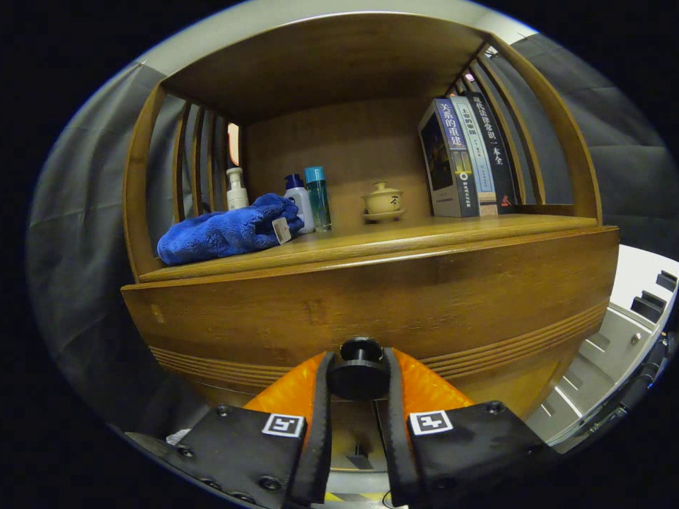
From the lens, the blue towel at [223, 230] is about 240 mm away.
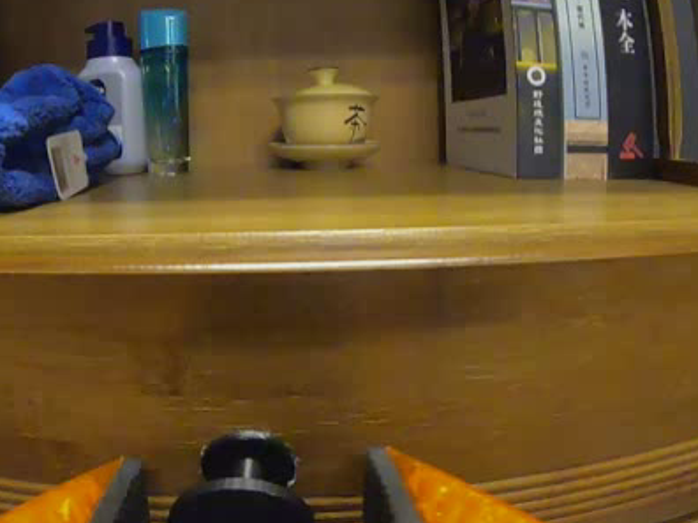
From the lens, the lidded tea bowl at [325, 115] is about 453 mm away.
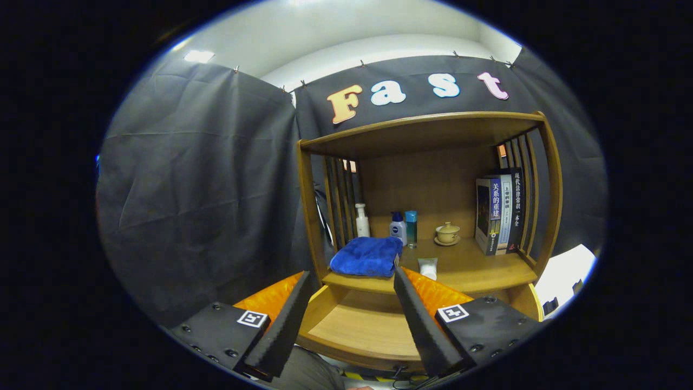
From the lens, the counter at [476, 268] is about 345 mm away.
